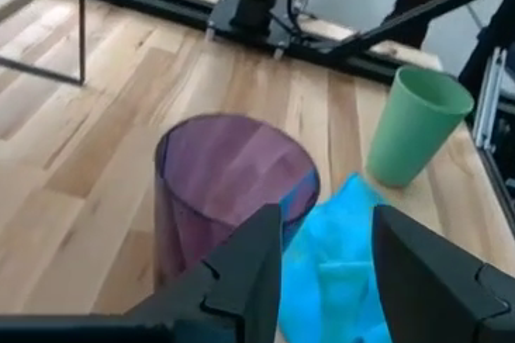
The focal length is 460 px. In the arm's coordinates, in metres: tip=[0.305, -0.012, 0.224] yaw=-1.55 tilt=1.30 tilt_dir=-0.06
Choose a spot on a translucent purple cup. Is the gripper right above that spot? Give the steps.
Translucent purple cup: pixel (235, 166)
Where the gripper would land: below the picture
Gap right in the picture ≈ -0.018 m
Gap up in the picture ≈ 0.146 m
Picture right, in the arm's axes = (cos(yaw), sin(yaw)) = (cos(-1.55), sin(-1.55)) = (0.021, -1.000)
Picture up, in the arm's axes = (-sin(yaw), cos(yaw)) = (1.000, 0.021)
Move = gap right · picture right + gap up · picture up = -0.018 · (0.021, -1.000) + 0.146 · (1.000, 0.021) = (0.146, 0.021) m
New position = tip + move = (0.305, -0.012) + (0.146, 0.021) = (0.451, 0.009) m
Distance to move = √(0.146² + 0.021²) = 0.148 m
Lined up (within 0.02 m)? 0.148 ≥ 0.02, so no
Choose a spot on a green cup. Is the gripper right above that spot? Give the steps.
Green cup: pixel (428, 107)
Where the gripper would land: below the picture
Gap right in the picture ≈ 0.159 m
Gap up in the picture ≈ 0.311 m
Picture right, in the arm's axes = (cos(yaw), sin(yaw)) = (cos(-1.55), sin(-1.55)) = (0.021, -1.000)
Picture up, in the arm's axes = (-sin(yaw), cos(yaw)) = (1.000, 0.021)
Move = gap right · picture right + gap up · picture up = 0.159 · (0.021, -1.000) + 0.311 · (1.000, 0.021) = (0.314, -0.152) m
New position = tip + move = (0.305, -0.012) + (0.314, -0.152) = (0.619, -0.164) m
Distance to move = √(0.314² + (-0.152)²) = 0.349 m
Lined up (within 0.02 m)? 0.349 ≥ 0.02, so no
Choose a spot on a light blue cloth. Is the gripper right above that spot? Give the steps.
Light blue cloth: pixel (332, 321)
Where the gripper would land: below the picture
Gap right in the picture ≈ 0.086 m
Gap up in the picture ≈ 0.132 m
Picture right, in the arm's axes = (cos(yaw), sin(yaw)) = (cos(-1.55), sin(-1.55)) = (0.021, -1.000)
Picture up, in the arm's axes = (-sin(yaw), cos(yaw)) = (1.000, 0.021)
Move = gap right · picture right + gap up · picture up = 0.086 · (0.021, -1.000) + 0.132 · (1.000, 0.021) = (0.134, -0.083) m
New position = tip + move = (0.305, -0.012) + (0.134, -0.083) = (0.439, -0.095) m
Distance to move = √(0.134² + (-0.083)²) = 0.158 m
Lined up (within 0.02 m)? 0.158 ≥ 0.02, so no
